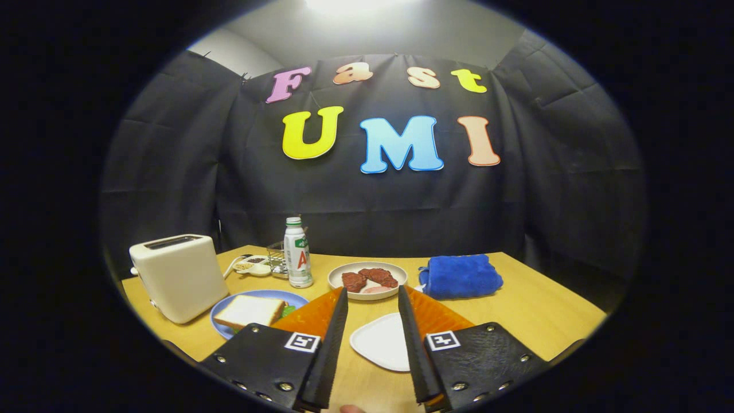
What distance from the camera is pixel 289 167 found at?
0.784 metres

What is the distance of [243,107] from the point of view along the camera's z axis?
0.778 metres

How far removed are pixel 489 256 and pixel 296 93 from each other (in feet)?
4.341

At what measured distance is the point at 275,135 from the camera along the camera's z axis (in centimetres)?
78.6

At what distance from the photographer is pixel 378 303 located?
367 mm

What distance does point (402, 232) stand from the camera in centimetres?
75.4

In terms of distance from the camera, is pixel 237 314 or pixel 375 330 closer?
pixel 237 314

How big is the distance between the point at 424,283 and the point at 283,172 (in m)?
0.771

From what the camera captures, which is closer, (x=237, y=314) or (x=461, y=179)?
(x=237, y=314)

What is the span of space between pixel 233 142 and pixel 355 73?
0.825m

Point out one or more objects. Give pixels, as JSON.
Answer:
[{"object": "toaster", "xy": [178, 276]}, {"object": "wooden desk", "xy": [533, 310]}, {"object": "blue plate", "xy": [217, 314]}]

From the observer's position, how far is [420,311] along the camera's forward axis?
0.097 meters

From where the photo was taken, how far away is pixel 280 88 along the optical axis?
30.80 inches

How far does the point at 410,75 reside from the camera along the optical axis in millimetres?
704

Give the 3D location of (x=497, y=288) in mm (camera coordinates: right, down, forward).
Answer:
(283, 193, 323)

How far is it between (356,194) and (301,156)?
0.330 m

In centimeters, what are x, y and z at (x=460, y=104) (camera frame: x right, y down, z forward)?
(42.1, -60.1, 67.9)

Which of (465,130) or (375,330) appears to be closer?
(375,330)
